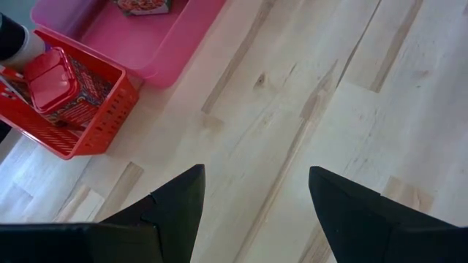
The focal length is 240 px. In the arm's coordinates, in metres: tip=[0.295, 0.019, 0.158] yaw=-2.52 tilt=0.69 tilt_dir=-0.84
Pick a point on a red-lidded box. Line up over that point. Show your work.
Red-lidded box: pixel (70, 90)
Spot straight below the gripper: (258, 198)
Gap right in the picture ≈ -0.179 m
Gap up in the picture ≈ 0.096 m
Picture right, in the arm's axes = (cos(yaw), sin(yaw)) = (cos(-2.52), sin(-2.52)) = (-0.813, -0.582)
Picture up, in the arm's axes = (-sin(yaw), cos(yaw)) = (0.582, -0.813)
Move = gap right · picture right + gap up · picture up = -0.179 · (-0.813, -0.582) + 0.096 · (0.582, -0.813) = (0.201, 0.026) m
Target = tip + move = (0.295, 0.019) + (0.201, 0.026) = (0.496, 0.045) m
Distance to move = √(0.201² + 0.026²) = 0.203 m
Lined up to begin with (within 0.02 m)? 0.203 ≥ 0.02, so no
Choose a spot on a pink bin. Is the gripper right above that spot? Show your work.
Pink bin: pixel (150, 43)
Spot straight below the gripper: (258, 198)
Gap right in the picture ≈ -0.145 m
Gap up in the picture ≈ 0.208 m
Picture right, in the arm's axes = (cos(yaw), sin(yaw)) = (cos(-2.52), sin(-2.52)) = (-0.813, -0.582)
Picture up, in the arm's axes = (-sin(yaw), cos(yaw)) = (0.582, -0.813)
Move = gap right · picture right + gap up · picture up = -0.145 · (-0.813, -0.582) + 0.208 · (0.582, -0.813) = (0.239, -0.085) m
Target = tip + move = (0.295, 0.019) + (0.239, -0.085) = (0.534, -0.066) m
Distance to move = √(0.239² + (-0.085)²) = 0.254 m
Lined up (within 0.02 m)? 0.254 ≥ 0.02, so no
